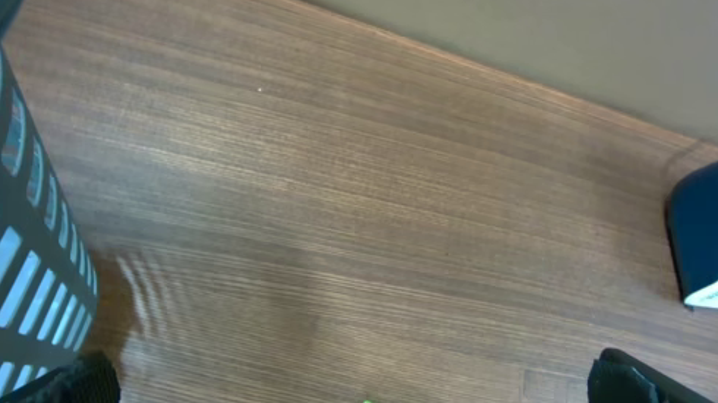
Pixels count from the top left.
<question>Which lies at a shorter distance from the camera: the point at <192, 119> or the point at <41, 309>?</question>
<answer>the point at <41, 309></answer>
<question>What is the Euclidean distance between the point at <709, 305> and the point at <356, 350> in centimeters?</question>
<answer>32.0 cm</answer>
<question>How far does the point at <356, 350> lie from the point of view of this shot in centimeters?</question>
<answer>33.7 cm</answer>
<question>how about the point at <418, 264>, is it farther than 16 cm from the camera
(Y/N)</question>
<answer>Y</answer>
